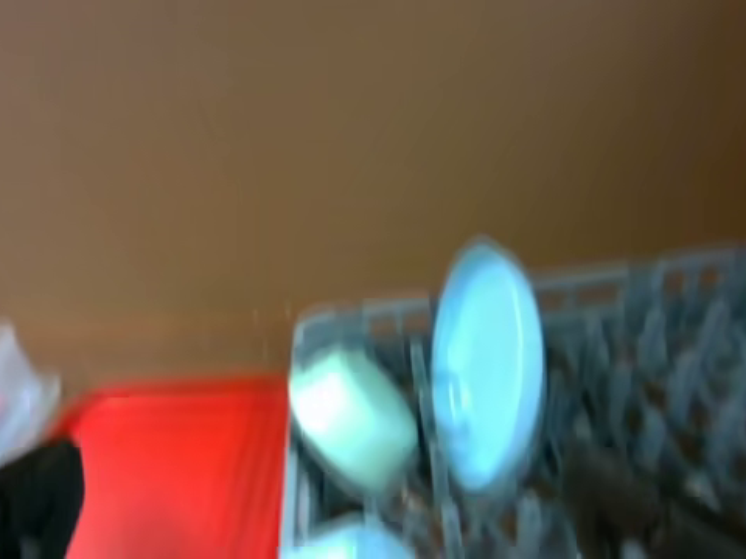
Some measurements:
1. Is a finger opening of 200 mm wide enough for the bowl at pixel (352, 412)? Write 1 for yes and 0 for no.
1
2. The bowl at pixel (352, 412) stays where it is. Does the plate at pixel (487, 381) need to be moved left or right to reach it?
left
